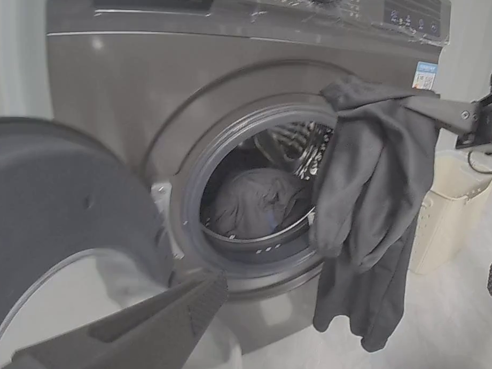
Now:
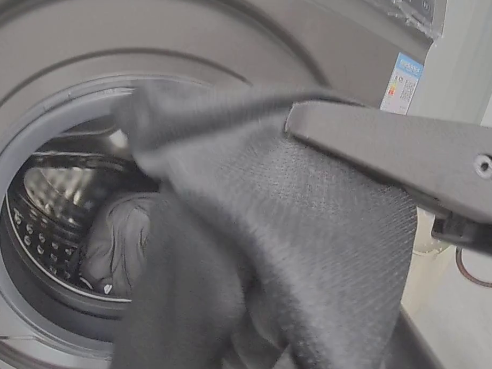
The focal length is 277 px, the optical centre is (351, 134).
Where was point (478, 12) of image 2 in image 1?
out of view
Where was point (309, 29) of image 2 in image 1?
[362, 65]
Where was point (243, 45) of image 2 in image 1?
[328, 81]
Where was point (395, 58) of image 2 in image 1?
[416, 66]
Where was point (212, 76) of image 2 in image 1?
[314, 101]
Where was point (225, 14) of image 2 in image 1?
[317, 69]
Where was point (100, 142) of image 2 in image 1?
hidden
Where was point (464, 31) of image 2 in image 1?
out of view
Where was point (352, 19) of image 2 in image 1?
[385, 52]
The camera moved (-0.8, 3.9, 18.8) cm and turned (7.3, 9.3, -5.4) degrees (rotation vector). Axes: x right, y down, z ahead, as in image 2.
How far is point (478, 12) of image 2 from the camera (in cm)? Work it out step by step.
Match in image 1: out of view, so can't triangulate
Depth by eye ≈ 160.1 cm
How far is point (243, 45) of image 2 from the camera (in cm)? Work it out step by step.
Match in image 1: (328, 81)
Lens distortion: too large to triangulate
Depth by eye ≈ 20.3 cm
